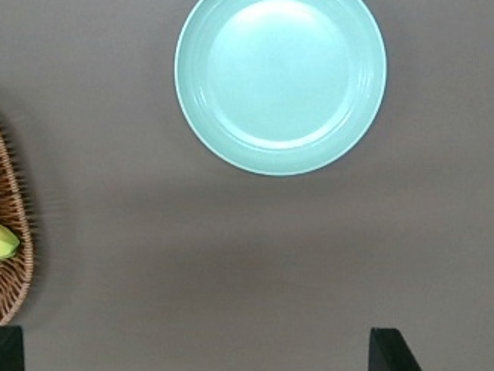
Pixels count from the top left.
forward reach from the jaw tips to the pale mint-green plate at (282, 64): 40.7 cm
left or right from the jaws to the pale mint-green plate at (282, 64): right
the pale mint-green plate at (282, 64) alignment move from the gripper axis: 5.5 cm right, 8.0 cm up
